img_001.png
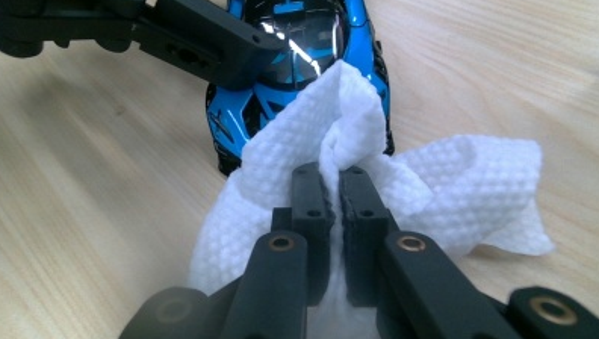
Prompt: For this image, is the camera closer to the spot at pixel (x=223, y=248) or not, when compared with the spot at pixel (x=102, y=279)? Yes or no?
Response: Yes.

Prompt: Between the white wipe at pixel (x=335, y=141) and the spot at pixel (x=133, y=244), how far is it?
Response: 8.4 centimeters.

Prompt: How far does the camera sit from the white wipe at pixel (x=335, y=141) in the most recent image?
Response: 9.0 centimeters.

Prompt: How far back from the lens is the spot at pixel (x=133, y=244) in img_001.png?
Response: 12.0 centimeters.

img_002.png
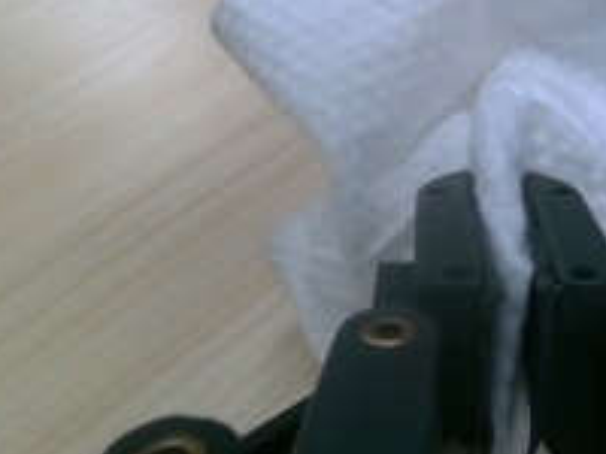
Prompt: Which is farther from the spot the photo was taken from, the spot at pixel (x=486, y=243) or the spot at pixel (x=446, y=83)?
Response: The spot at pixel (x=446, y=83).

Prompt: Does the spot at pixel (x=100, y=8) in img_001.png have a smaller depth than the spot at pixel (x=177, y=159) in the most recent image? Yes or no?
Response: Yes.

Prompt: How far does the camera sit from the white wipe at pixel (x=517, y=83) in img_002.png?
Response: 10.4 centimeters.

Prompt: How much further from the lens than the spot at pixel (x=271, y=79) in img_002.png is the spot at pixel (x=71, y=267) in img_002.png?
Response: 9.9 centimeters.

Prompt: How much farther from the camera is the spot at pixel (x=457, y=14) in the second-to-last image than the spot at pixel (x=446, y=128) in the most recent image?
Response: 4.6 centimeters.

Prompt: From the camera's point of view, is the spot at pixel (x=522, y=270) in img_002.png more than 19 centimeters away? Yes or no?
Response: No.

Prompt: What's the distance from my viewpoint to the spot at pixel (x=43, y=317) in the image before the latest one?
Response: 11.0 centimeters.

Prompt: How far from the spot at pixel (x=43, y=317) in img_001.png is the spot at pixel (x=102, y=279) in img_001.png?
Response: 2.1 centimeters.

